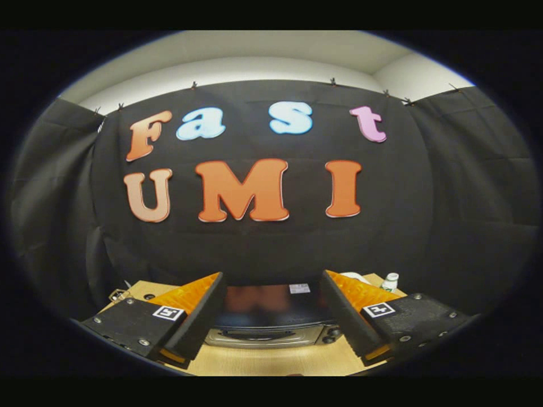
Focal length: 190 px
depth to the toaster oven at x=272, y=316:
354 millimetres
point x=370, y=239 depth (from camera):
804 millimetres
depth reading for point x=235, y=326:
309 millimetres
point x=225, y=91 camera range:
723 millimetres
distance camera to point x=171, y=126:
726 millimetres
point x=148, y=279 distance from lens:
776 millimetres
